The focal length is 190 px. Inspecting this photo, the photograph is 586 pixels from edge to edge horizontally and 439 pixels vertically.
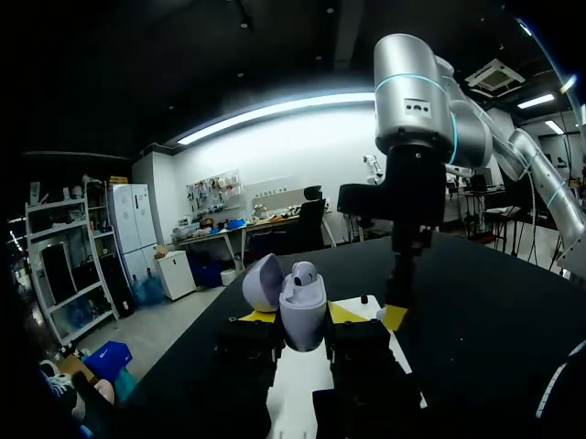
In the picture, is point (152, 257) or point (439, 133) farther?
point (152, 257)

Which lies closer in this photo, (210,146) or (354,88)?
(354,88)

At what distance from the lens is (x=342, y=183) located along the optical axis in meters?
2.994

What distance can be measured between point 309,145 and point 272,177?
2.677ft

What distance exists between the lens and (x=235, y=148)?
9.989 feet

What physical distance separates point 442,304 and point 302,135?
3.219 m

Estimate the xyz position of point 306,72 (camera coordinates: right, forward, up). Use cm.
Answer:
(-0.2, 228.6, 247.2)

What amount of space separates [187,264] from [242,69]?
3052 millimetres

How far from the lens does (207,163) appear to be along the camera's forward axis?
310.6cm

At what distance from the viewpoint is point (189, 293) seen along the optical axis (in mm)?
2335

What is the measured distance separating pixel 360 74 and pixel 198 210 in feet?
12.167

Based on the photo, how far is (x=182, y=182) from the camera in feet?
10.448

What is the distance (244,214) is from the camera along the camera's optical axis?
315.5 centimetres

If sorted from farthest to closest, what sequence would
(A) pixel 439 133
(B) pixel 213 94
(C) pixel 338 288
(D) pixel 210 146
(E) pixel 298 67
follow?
(D) pixel 210 146
(B) pixel 213 94
(E) pixel 298 67
(C) pixel 338 288
(A) pixel 439 133

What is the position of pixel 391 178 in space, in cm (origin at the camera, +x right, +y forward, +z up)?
(8.0, 16.6, 4.9)

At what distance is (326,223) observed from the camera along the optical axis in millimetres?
2838

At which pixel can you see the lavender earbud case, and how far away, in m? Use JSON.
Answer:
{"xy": [304, 305], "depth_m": 0.089}

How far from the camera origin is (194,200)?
319.4 centimetres
